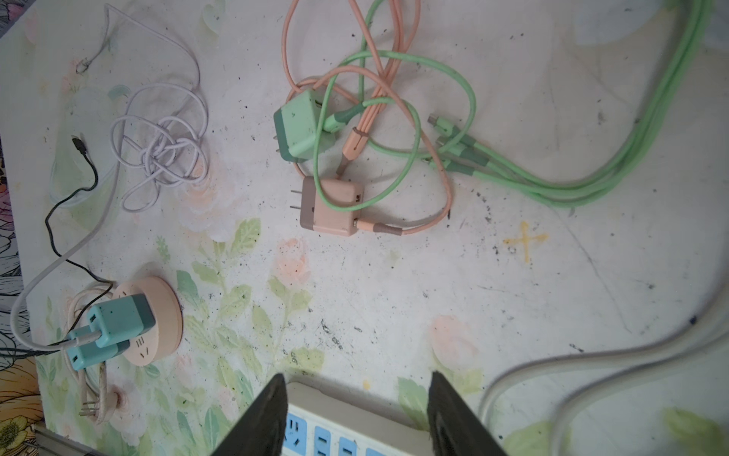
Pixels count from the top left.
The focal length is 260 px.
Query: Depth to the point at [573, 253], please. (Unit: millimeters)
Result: Roughly 169 millimeters.
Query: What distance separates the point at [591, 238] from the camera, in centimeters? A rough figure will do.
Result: It's roughly 16 centimeters from the lens.
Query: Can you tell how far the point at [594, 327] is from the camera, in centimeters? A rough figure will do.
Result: Maybe 17 centimeters.
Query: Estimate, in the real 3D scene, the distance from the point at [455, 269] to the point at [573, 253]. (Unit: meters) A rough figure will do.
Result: 0.07 meters
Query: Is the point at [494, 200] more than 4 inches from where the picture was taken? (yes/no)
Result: yes
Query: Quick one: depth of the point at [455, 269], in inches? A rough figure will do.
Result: Approximately 8 inches.
